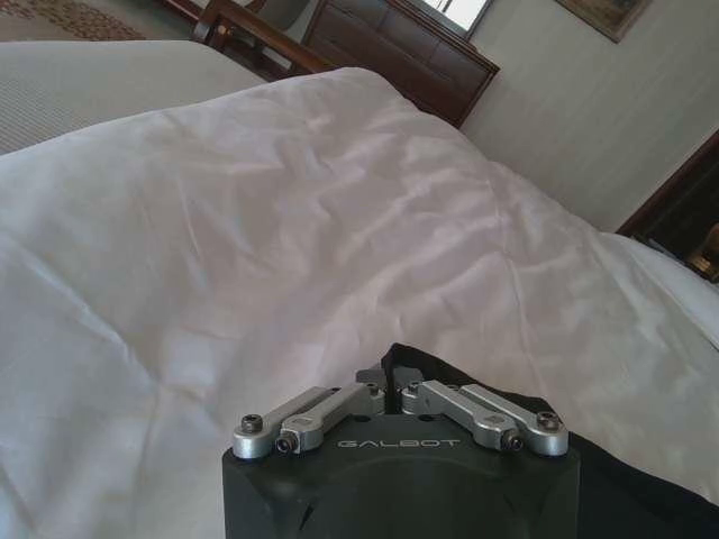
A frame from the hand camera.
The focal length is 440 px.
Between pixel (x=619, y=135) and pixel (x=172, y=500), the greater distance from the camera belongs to pixel (x=619, y=135).
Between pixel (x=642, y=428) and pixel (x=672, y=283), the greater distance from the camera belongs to pixel (x=672, y=283).
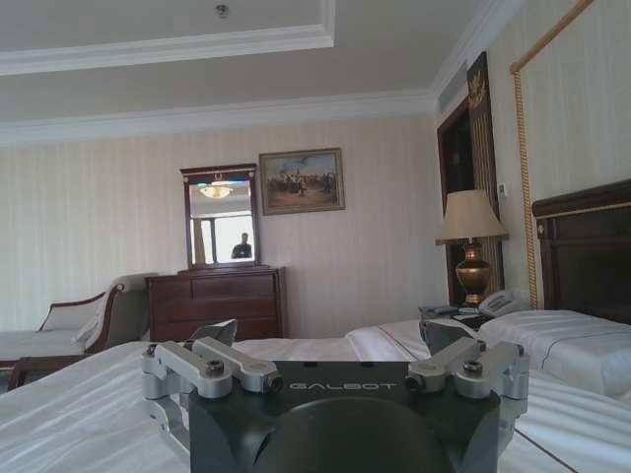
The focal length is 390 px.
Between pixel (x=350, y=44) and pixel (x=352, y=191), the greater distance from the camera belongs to pixel (x=352, y=191).
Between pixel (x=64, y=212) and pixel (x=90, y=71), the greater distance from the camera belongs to pixel (x=64, y=212).
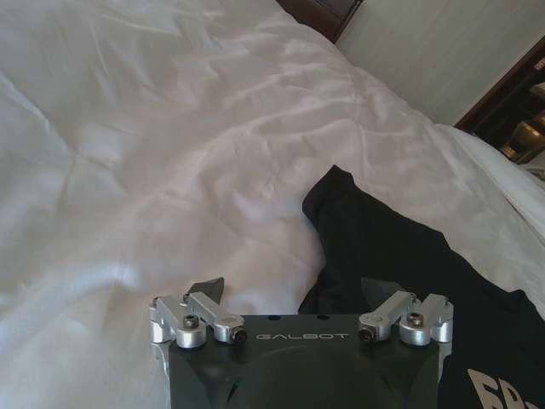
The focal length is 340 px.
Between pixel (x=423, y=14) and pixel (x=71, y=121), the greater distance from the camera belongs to pixel (x=423, y=14).
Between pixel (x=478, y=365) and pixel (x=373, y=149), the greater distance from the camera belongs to pixel (x=373, y=149).
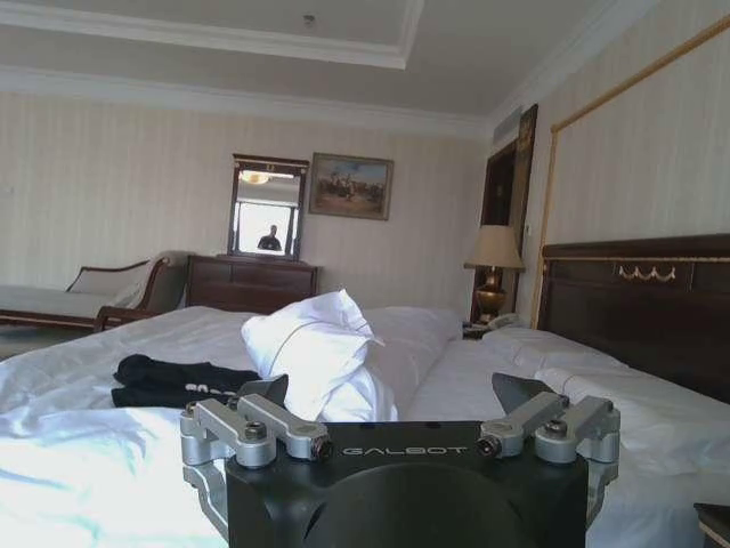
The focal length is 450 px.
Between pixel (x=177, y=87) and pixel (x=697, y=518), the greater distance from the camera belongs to pixel (x=177, y=87).
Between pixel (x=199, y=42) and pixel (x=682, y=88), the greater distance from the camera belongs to pixel (x=199, y=42).
